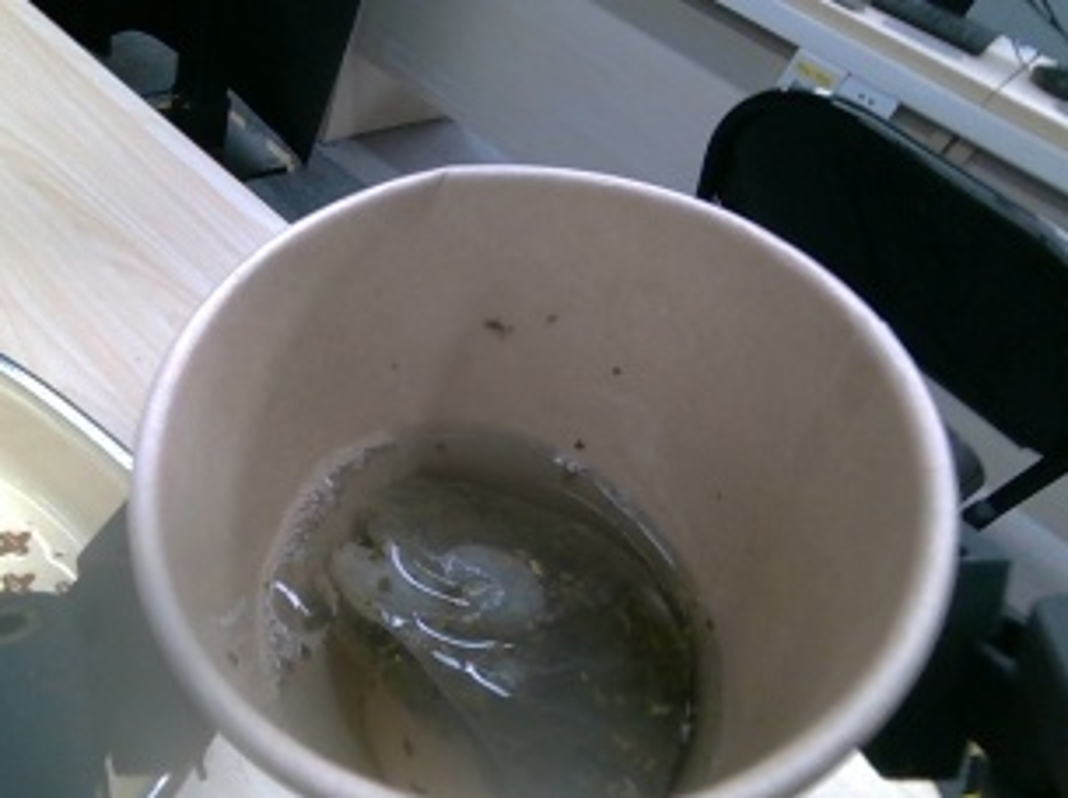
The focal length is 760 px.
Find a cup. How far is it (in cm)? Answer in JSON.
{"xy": [544, 306], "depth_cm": 10.6}
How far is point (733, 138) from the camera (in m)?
0.774
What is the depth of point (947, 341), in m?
0.687
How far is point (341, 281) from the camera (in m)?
0.093
